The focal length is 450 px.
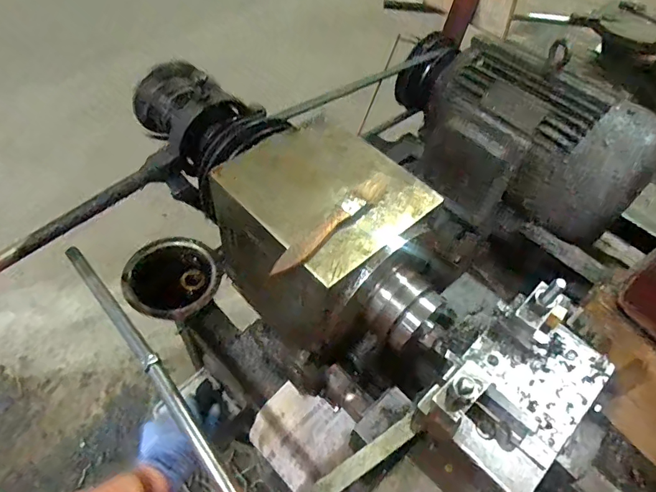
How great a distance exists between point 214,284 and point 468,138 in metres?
0.405

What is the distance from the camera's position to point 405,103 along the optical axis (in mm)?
732

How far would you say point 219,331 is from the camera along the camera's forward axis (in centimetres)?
66.7

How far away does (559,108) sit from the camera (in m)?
0.572

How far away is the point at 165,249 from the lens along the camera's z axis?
2.171 ft

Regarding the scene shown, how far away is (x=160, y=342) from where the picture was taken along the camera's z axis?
144.7cm

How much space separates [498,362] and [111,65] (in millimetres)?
712

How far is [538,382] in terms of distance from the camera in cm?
43.0

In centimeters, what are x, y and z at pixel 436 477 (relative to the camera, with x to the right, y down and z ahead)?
(10.1, 21.5, 41.4)

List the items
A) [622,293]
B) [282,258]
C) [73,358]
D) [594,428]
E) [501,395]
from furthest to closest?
[73,358]
[622,293]
[594,428]
[501,395]
[282,258]

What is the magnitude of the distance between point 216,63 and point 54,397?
1069 mm

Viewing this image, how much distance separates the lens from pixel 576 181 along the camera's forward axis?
562mm

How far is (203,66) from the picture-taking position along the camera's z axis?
36.25 inches

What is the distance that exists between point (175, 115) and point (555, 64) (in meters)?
0.491

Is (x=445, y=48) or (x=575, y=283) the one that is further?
(x=575, y=283)

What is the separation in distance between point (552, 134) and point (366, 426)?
0.425 m

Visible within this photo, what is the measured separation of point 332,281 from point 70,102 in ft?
1.975

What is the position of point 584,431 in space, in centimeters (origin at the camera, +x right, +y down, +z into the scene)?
(26.6, 19.2, 46.1)

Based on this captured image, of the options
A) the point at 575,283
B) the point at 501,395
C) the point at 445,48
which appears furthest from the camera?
the point at 575,283

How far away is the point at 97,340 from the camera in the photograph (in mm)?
1425

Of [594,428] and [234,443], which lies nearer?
[594,428]

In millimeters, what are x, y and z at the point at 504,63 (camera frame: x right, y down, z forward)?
(242, -250, 610)
